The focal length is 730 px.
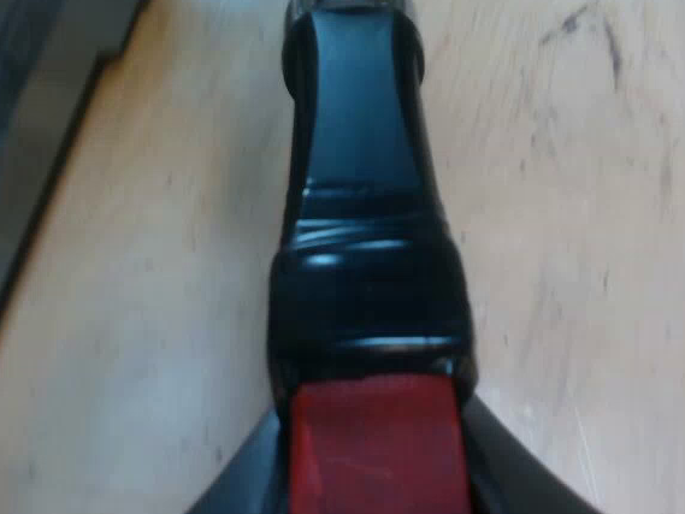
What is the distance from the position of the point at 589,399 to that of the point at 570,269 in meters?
0.050

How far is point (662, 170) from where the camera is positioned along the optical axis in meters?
0.294

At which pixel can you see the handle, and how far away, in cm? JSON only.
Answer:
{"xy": [360, 190], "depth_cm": 10.6}

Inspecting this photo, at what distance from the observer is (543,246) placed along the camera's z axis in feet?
0.922

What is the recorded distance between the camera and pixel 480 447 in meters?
0.093

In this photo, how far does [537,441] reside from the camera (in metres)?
0.251

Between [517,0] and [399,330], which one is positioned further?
[517,0]

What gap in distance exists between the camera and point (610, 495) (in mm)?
244

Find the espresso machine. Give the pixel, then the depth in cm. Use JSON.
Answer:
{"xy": [12, 154], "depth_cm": 25.4}

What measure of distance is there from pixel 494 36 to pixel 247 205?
0.132 m

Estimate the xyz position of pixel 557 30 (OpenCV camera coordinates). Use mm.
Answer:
(94, -98, 323)

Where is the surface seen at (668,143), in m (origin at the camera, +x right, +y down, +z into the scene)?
(0.132, -0.046, 0.299)

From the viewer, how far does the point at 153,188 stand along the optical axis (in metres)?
0.292

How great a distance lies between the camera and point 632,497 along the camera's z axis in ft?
0.800

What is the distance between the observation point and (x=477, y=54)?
0.318 metres

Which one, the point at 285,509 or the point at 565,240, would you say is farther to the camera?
the point at 565,240

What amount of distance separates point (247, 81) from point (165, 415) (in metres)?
0.144

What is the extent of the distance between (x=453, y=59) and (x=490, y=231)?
8.3 centimetres

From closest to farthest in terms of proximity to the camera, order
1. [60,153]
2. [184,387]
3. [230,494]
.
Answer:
1. [230,494]
2. [184,387]
3. [60,153]
